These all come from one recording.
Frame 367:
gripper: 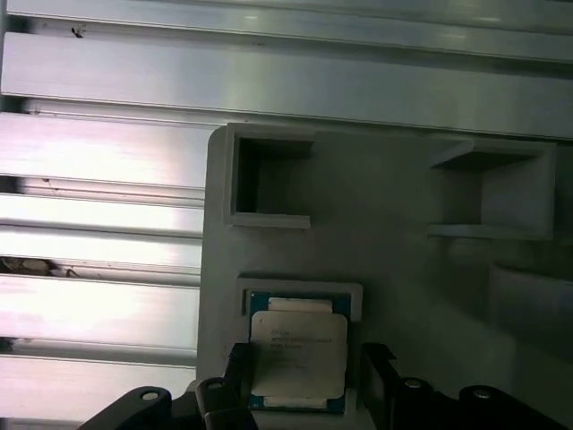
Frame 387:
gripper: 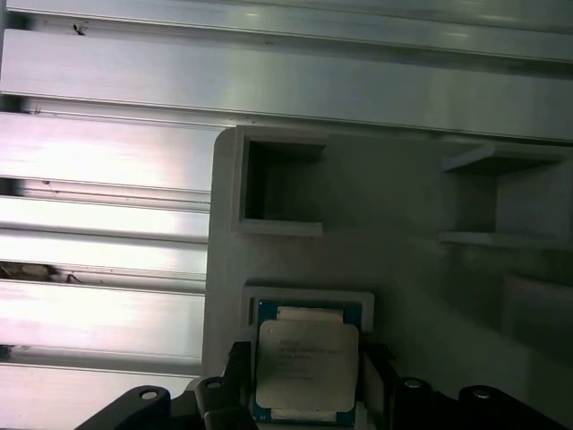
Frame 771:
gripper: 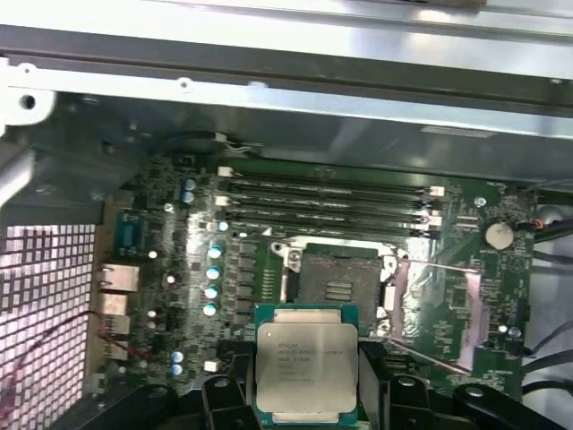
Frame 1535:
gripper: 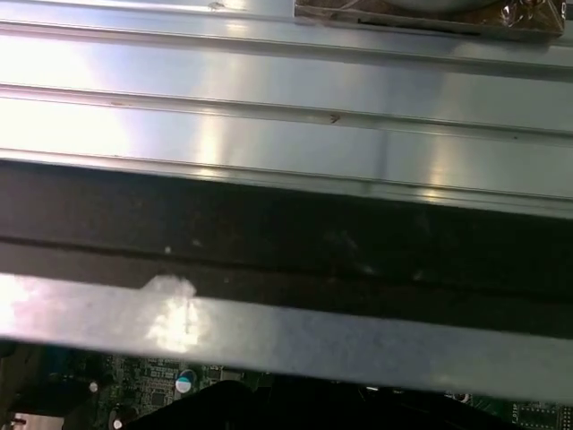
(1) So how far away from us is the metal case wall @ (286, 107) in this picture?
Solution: About 0.213 m.
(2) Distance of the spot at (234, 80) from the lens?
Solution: Somewhere near 0.212 m.
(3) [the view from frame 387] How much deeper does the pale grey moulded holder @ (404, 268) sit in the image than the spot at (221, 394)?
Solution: 0.064 m more distance.
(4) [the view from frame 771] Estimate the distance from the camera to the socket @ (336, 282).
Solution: About 0.260 m from the camera.
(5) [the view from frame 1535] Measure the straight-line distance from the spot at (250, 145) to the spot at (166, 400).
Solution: 0.148 m
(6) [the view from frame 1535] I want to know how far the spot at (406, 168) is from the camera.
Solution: Depth: 0.213 m.
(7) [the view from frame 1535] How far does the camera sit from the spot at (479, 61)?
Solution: Somewhere near 0.216 m.
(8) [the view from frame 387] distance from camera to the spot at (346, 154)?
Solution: 0.165 m from the camera.
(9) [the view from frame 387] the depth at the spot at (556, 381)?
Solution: The depth is 0.169 m.
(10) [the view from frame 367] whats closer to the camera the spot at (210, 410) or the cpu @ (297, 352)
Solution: The spot at (210, 410) is in front.
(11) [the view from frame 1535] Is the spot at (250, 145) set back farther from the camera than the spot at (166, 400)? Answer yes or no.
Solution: yes
